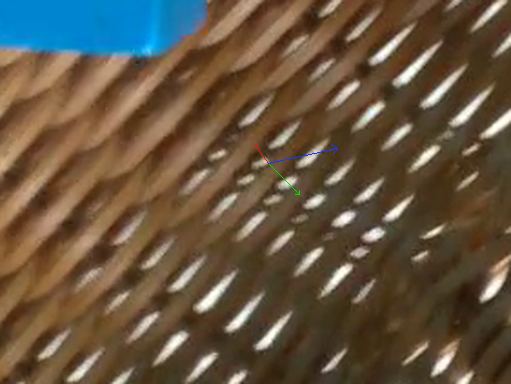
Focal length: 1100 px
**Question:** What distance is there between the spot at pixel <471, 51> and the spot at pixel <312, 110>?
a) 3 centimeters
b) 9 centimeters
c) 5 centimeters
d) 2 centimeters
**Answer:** a) 3 centimeters

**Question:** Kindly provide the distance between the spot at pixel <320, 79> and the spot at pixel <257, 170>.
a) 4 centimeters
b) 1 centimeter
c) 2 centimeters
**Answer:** c) 2 centimeters

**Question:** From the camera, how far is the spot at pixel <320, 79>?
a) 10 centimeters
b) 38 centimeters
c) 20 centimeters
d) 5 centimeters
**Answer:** c) 20 centimeters

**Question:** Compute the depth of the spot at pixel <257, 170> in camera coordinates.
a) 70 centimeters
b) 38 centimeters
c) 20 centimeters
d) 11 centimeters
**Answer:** c) 20 centimeters

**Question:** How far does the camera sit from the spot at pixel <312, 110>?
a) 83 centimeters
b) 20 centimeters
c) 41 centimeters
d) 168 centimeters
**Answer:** b) 20 centimeters

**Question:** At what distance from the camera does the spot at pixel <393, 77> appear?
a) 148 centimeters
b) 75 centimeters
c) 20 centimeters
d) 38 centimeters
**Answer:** c) 20 centimeters

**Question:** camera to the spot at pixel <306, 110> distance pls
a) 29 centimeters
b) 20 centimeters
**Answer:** b) 20 centimeters

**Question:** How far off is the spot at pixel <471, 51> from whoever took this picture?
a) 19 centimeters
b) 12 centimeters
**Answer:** a) 19 centimeters

